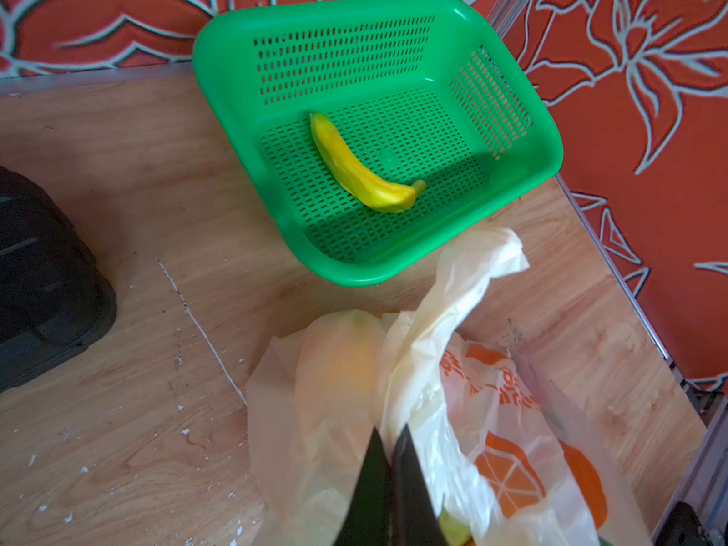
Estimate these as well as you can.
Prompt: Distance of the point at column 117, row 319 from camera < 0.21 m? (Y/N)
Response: N

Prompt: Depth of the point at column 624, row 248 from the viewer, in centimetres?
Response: around 52.0 cm

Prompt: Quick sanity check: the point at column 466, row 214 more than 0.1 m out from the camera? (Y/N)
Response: Y

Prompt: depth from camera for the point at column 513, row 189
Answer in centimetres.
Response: around 31.4 cm

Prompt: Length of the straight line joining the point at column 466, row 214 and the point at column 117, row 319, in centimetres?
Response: around 32.0 cm

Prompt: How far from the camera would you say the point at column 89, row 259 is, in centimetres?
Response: around 25.8 cm

